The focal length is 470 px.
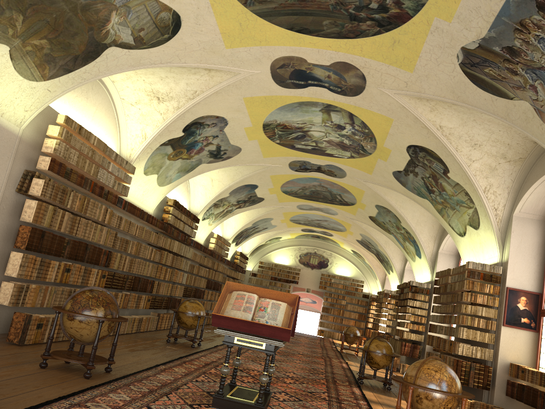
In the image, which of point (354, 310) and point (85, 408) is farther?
point (354, 310)

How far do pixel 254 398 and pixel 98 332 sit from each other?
2793 mm

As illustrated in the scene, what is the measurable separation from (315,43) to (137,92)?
17.2 ft

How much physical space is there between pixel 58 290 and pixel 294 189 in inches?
561

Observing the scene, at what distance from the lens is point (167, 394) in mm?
7529

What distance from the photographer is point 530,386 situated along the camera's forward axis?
1093cm

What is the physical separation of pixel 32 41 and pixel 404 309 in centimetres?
1736

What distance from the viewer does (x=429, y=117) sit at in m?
11.8

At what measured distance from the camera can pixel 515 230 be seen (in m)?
12.5

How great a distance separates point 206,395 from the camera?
8019mm

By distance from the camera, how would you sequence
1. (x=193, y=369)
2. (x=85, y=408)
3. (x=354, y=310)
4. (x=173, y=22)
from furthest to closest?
1. (x=354, y=310)
2. (x=193, y=369)
3. (x=173, y=22)
4. (x=85, y=408)

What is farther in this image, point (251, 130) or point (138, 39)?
point (251, 130)

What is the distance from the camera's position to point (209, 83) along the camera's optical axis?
12462 mm

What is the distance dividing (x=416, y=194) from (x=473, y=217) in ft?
10.5

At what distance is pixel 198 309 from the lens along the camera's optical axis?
1451 centimetres

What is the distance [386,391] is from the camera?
13.1 m

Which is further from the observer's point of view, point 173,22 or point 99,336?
point 173,22

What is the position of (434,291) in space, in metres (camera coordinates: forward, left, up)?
(15.66, -5.36, -2.57)

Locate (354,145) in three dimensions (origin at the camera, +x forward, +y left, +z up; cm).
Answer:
(1587, -275, 229)

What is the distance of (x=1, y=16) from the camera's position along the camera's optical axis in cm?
769

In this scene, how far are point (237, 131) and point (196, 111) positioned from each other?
2.36 metres

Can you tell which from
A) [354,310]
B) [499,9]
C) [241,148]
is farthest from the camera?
[354,310]

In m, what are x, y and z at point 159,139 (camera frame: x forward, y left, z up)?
(14.11, 3.37, 2.23)
